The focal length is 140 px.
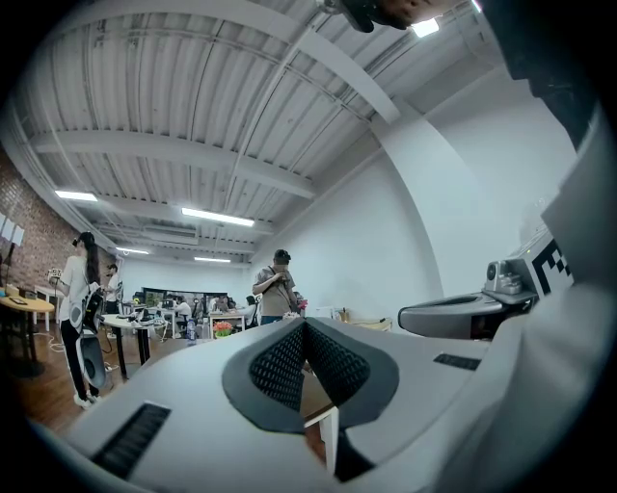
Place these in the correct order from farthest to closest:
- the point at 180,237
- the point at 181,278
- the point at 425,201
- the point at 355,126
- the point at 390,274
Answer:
the point at 181,278, the point at 180,237, the point at 355,126, the point at 390,274, the point at 425,201

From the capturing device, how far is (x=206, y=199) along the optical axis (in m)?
2.594

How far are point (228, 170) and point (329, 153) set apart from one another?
59.77 inches

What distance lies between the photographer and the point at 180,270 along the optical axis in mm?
4193

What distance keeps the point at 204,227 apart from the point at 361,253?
4.162m

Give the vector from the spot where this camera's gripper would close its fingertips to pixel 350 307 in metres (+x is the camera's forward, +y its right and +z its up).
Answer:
(1.665, 0.575, -0.800)

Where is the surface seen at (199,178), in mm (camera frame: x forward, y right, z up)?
(2054, -1853, 1121)

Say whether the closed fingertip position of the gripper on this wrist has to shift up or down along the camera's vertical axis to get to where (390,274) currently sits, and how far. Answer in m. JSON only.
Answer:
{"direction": "down", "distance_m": 0.293}

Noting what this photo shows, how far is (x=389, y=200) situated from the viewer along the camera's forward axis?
5.030 feet

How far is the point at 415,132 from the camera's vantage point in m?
1.047

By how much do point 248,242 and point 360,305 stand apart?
14.793 ft

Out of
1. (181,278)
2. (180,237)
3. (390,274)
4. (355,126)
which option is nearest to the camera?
(390,274)

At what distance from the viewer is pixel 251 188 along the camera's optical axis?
8.367 ft

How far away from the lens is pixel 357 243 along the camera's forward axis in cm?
184.5

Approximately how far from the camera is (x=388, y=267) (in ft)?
4.792

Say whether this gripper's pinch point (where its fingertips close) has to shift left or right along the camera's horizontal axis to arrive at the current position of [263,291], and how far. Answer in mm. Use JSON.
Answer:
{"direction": "left", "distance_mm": 531}

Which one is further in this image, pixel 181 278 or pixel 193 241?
pixel 181 278

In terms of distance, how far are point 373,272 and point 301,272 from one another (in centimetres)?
148.7

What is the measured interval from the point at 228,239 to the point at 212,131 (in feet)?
12.596

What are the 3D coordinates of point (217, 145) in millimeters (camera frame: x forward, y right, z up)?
(1618, -1244, 1368)

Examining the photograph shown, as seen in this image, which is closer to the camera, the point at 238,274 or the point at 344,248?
the point at 344,248

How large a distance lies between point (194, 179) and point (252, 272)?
3.754 m

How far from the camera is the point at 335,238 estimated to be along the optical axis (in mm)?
2178

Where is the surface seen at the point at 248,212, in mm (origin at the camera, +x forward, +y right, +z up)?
(3306, -1391, 744)

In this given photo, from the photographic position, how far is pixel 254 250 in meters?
5.162

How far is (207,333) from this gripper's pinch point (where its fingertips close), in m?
1.427

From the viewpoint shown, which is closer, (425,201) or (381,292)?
(425,201)
